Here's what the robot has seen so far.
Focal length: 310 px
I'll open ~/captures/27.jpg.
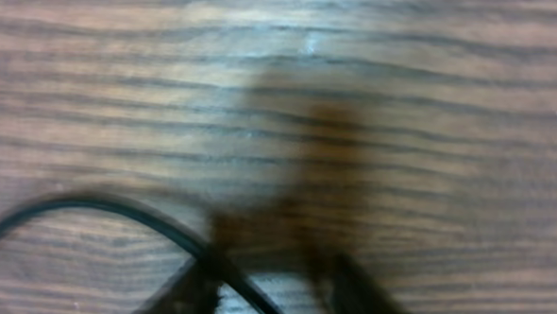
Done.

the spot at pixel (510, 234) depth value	9.7 centimeters
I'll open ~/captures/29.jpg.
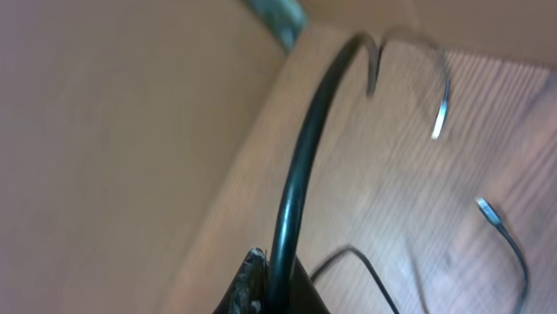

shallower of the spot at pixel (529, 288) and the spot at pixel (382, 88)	the spot at pixel (529, 288)
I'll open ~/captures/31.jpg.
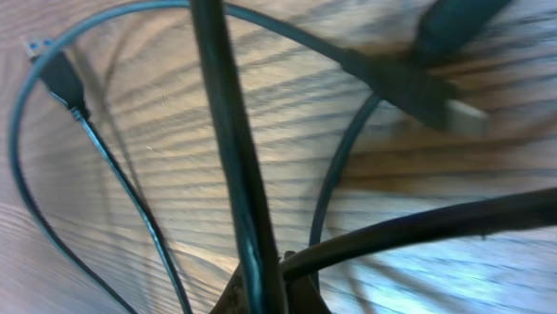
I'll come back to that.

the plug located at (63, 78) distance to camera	17.4 centimeters
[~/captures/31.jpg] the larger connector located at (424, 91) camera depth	9.1 centimeters
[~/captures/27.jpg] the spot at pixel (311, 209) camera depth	9.8 centimeters
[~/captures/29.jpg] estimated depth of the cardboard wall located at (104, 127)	40.5 centimeters
